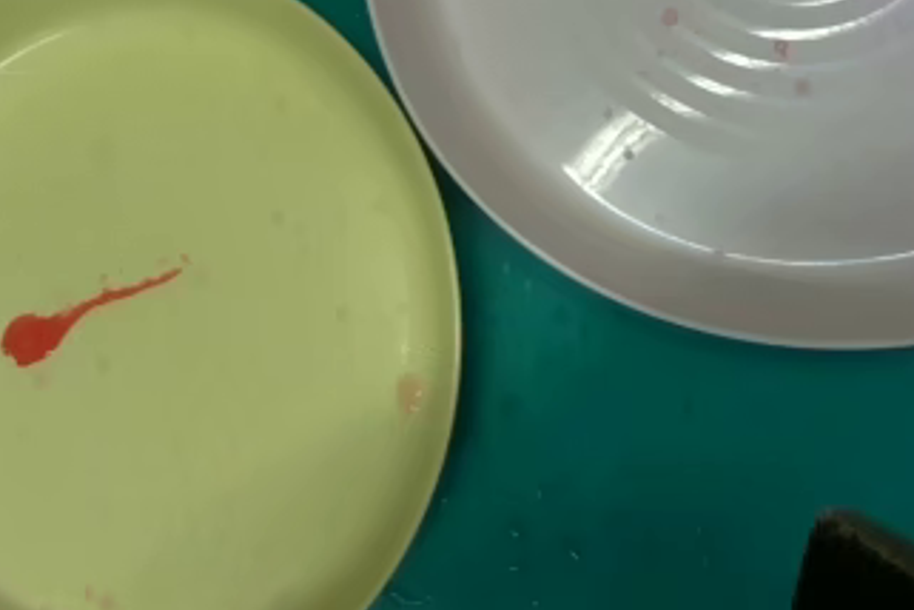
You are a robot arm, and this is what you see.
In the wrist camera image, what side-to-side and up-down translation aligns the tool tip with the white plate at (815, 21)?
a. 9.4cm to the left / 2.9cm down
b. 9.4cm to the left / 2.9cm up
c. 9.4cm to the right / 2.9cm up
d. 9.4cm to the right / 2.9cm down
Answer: c
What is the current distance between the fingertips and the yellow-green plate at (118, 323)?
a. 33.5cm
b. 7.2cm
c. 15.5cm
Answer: c
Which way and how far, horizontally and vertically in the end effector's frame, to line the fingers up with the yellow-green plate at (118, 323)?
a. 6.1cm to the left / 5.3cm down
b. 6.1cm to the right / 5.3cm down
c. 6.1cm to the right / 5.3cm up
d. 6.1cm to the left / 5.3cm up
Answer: a
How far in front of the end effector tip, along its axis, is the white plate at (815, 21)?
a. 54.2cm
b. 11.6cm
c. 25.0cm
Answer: b
